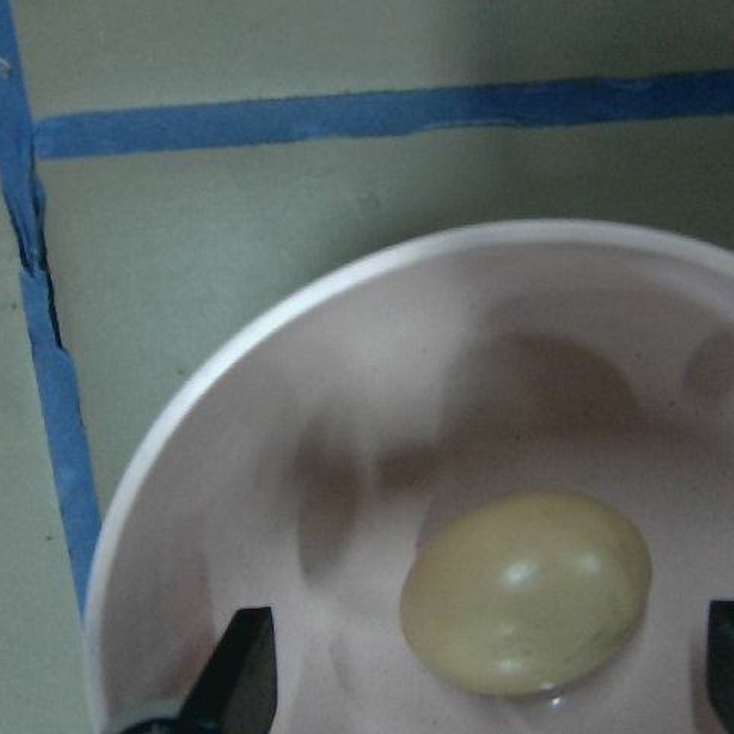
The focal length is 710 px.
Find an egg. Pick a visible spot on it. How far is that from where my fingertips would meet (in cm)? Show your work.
Where the fingertips would meet: at (485, 624), depth ≈ 16.0 cm
Egg: at (526, 595), depth ≈ 15.0 cm
Ahead = object depth − fingertip depth = 15.0 − 16.0 = -1.0 cm
Right of the fingertips ≈ 0.8 cm
Down from the fingertips ≈ -1.0 cm
Straight-line distance = √(ahead² + right² + down²) = √((-1.0)² + 0.8² + (-1.0)²) = 1.6 cm
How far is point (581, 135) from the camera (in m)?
0.17
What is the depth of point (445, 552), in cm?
15.9
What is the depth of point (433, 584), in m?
0.16
